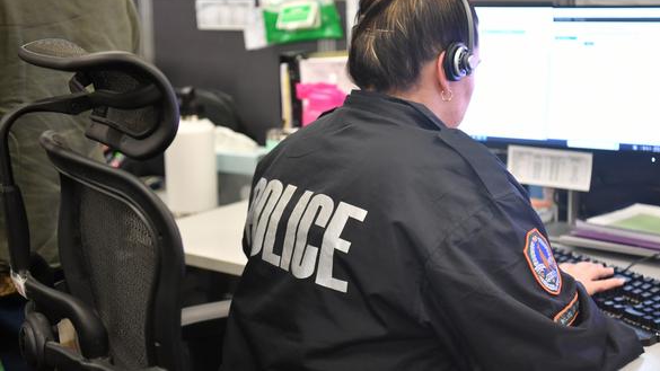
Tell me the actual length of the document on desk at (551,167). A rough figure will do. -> 21 cm
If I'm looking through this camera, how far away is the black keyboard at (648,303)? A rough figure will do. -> 288 cm
